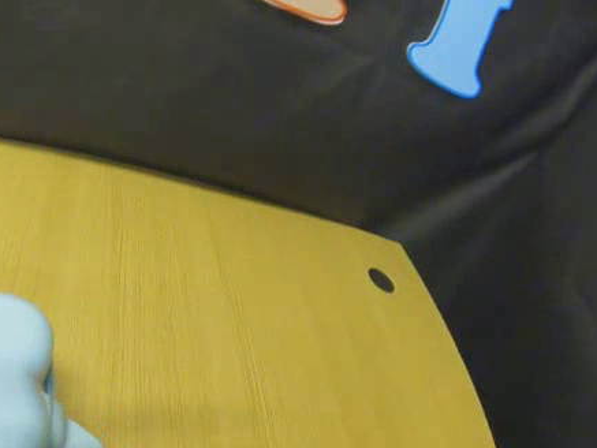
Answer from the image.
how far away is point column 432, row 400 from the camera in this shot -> Depth: 60.4 cm.
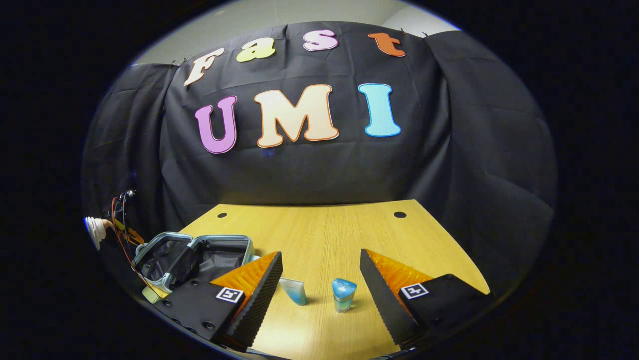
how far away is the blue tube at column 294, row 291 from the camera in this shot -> Depth: 21.5 cm.
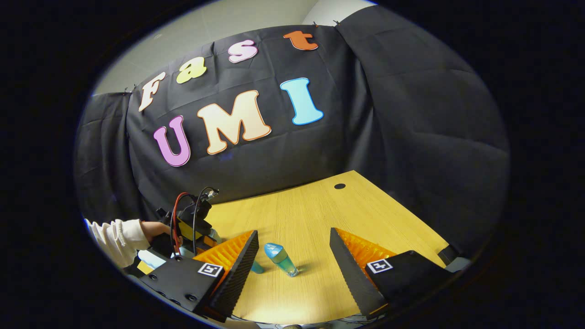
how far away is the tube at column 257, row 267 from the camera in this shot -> Depth: 27.4 cm.
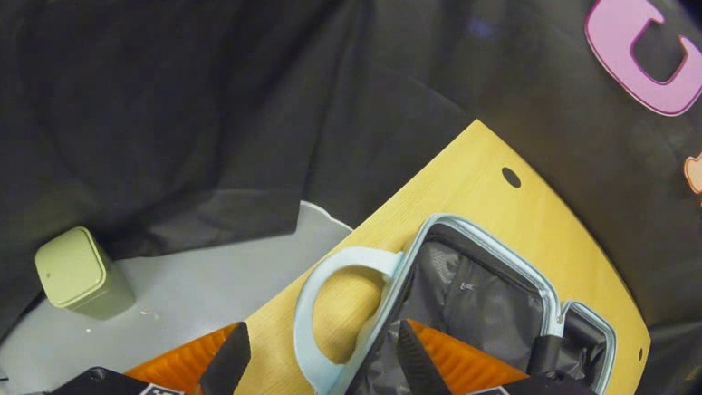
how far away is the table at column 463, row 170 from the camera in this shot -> Depth: 49.7 cm.
